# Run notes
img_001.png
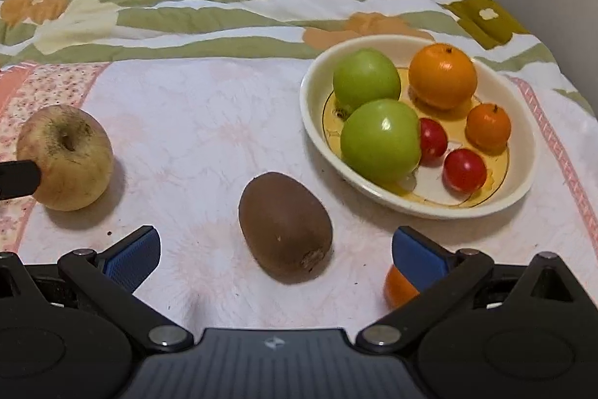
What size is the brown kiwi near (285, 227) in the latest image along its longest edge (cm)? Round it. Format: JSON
{"result_cm": 7}

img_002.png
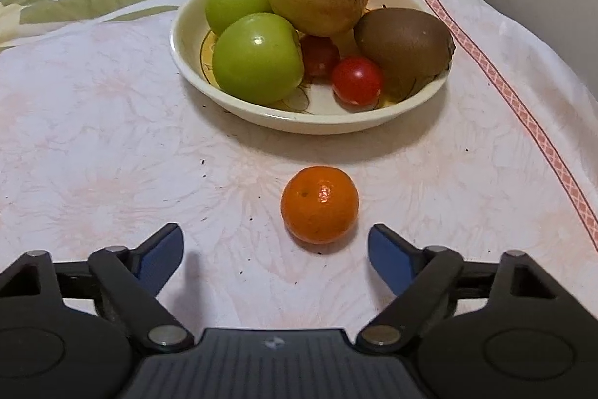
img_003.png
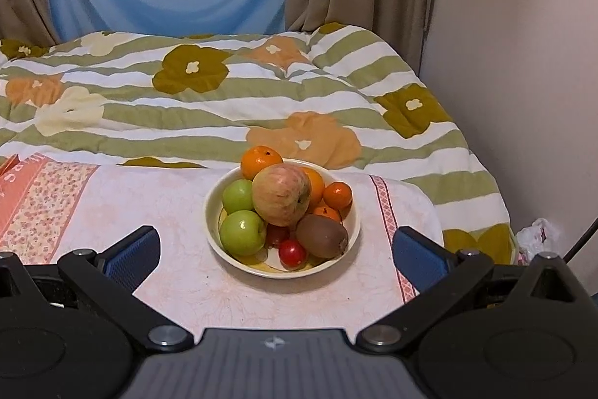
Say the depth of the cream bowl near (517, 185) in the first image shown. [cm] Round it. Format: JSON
{"result_cm": 22}

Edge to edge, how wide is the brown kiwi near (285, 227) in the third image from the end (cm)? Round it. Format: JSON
{"result_cm": 5}

